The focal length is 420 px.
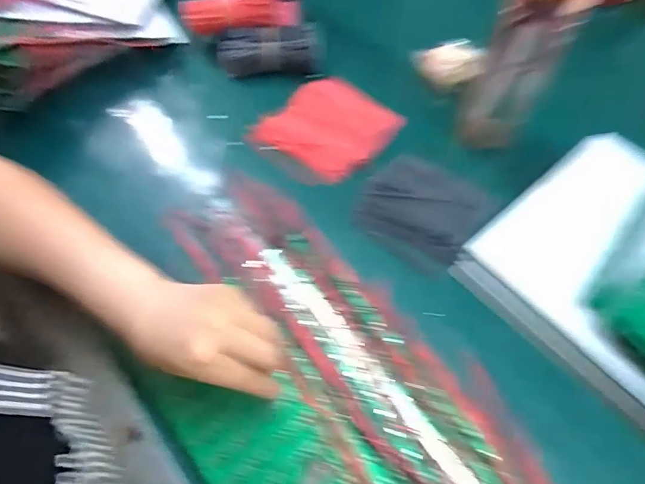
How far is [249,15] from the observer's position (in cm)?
54.2

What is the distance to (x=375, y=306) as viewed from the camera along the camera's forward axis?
388mm

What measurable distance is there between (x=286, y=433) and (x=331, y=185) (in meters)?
0.25

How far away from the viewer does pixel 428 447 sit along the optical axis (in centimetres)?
33.0

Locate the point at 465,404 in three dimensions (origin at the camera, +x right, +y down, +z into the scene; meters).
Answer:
(0.119, 0.136, 0.347)

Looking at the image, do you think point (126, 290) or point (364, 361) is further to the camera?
point (364, 361)

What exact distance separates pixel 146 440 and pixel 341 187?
0.29 m

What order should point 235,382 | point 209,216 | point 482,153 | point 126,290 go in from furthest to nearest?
point 482,153 > point 209,216 > point 126,290 > point 235,382

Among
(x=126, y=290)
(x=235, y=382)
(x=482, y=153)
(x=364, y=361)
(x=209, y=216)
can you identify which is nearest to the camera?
(x=235, y=382)

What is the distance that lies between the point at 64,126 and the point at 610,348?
0.60m

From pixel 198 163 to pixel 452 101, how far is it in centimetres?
32.3

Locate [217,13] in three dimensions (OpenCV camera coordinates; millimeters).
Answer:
(-132, -289, 541)

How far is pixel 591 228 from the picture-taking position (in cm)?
40.4

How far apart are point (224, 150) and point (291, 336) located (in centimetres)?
24.3

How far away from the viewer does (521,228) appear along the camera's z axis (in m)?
0.41

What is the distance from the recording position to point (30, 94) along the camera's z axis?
1.634ft

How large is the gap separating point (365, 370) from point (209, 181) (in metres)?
0.27

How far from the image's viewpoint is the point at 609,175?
1.422 ft

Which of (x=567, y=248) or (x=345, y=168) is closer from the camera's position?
(x=567, y=248)

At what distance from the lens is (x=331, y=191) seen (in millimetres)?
457

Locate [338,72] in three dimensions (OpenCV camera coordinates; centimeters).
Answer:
(2.1, -21.9, 54.4)

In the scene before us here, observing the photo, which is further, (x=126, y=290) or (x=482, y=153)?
(x=482, y=153)

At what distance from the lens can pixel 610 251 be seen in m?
0.39
